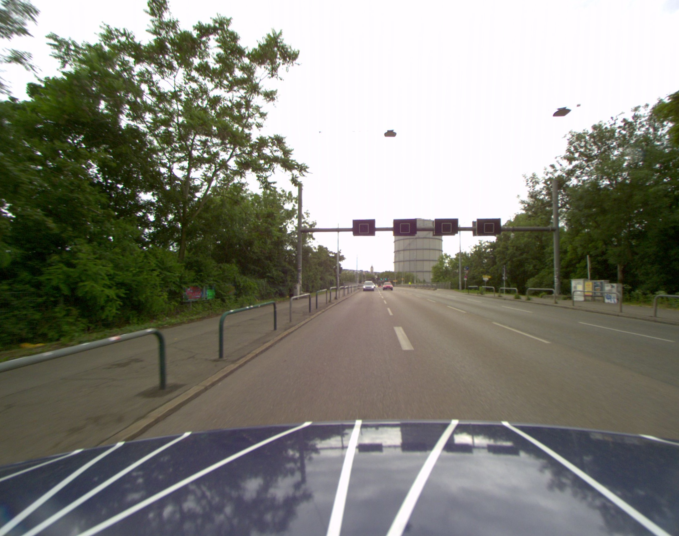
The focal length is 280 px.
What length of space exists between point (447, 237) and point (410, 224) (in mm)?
3283

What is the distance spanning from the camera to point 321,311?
47.1 ft

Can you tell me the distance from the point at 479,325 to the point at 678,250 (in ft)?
83.6

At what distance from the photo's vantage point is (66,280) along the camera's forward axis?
7.55 meters

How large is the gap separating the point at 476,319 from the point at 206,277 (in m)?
12.1

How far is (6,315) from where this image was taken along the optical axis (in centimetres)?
789

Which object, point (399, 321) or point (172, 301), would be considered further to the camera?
point (172, 301)

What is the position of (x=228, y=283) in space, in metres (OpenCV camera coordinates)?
(-5.69, 0.83, 15.37)

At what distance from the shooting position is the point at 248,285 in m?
17.1

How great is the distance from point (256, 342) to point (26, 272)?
7.24 meters

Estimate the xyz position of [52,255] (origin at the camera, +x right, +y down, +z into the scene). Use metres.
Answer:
(-7.68, -0.31, 8.31)

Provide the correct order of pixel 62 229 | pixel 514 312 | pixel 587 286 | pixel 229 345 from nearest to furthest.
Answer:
pixel 229 345 < pixel 62 229 < pixel 514 312 < pixel 587 286

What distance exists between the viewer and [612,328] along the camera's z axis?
29.4 feet

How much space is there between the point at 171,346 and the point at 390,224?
57.9ft

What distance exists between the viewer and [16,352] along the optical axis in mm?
6801

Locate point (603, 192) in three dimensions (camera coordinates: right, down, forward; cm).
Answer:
(1622, -464, 1646)

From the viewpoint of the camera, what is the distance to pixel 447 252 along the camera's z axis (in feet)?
215

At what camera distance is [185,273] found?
1382 centimetres

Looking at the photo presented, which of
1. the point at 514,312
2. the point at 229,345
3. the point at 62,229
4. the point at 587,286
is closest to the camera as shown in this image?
the point at 229,345

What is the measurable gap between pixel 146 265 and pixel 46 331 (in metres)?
2.98

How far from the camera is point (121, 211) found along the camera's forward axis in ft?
46.2

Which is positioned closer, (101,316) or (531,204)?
(101,316)
